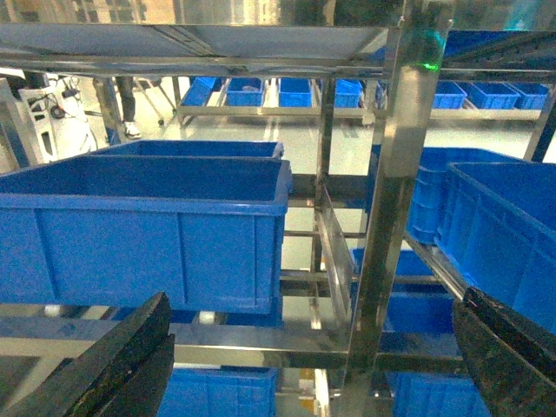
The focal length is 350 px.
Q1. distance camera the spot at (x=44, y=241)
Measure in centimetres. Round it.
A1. about 48 cm

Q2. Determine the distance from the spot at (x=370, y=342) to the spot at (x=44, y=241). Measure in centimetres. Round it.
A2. about 46 cm

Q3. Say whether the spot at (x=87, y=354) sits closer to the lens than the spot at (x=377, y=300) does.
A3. yep

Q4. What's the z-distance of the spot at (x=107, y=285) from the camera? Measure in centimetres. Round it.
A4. about 50 cm

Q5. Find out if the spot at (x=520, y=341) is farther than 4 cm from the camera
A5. yep

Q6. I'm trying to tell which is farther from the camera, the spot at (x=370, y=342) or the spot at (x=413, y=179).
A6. the spot at (x=370, y=342)

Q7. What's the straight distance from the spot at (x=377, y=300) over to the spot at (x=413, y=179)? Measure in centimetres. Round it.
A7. about 15 cm

